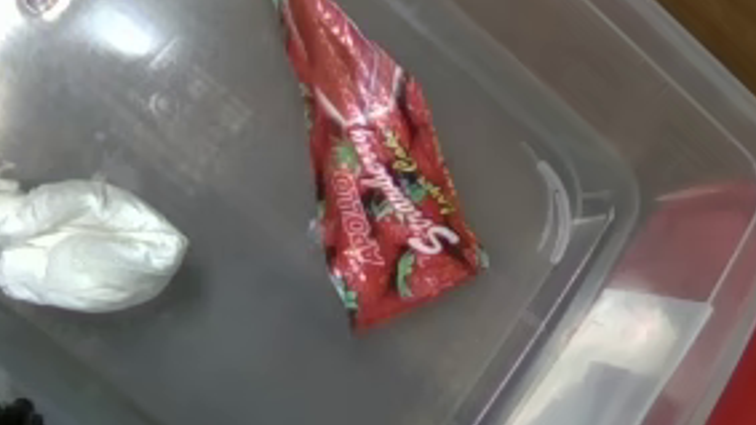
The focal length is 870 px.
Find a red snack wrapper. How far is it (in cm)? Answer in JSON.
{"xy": [402, 241], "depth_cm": 29.6}
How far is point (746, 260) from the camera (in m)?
0.243
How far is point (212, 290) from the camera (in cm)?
28.5
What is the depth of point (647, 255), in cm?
30.0
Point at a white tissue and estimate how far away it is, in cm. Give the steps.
Pixel: (86, 247)
Edge pixels: (28, 299), (35, 187)
Span in the image = sqrt((35 - 28)**2 + (299 - 187)**2) = 112 px
Real span ~ 3.2 cm
Distance = focal length * real span / span in the image = 870 * 3.2 / 112 = 24.9 cm
